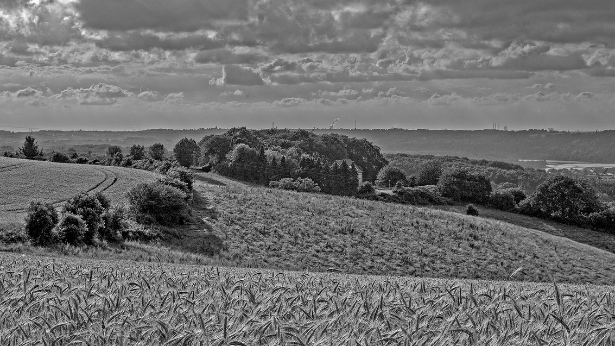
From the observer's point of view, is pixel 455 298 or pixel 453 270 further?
pixel 453 270

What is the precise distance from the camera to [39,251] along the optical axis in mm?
57705

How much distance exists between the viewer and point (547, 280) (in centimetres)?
6852

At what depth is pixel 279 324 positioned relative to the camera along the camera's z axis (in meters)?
5.11

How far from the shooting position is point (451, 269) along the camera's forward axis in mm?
72577

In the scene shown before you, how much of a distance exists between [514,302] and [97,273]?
518 cm

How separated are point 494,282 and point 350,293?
6.98 m

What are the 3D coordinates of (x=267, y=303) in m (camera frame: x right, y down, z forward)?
(-0.33, 1.08, 6.14)

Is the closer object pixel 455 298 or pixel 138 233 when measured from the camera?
pixel 455 298

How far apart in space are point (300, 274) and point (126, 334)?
906cm

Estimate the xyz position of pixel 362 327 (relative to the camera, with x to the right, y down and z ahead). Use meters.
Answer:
(0.39, 1.09, 5.22)

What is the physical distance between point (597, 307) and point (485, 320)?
159 cm

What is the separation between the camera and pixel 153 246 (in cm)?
6771

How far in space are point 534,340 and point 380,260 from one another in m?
68.7

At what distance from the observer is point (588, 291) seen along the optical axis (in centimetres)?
859

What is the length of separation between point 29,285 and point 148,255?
56248 mm

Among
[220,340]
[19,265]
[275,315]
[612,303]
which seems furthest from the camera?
[19,265]

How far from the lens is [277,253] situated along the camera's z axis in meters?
72.5

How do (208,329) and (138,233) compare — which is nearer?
(208,329)

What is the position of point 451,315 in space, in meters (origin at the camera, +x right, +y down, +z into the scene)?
(1.14, 1.12, 5.79)

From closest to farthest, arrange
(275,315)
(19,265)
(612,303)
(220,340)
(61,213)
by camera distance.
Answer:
1. (220,340)
2. (275,315)
3. (612,303)
4. (19,265)
5. (61,213)

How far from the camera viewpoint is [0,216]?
70.4 m

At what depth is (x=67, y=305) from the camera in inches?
228
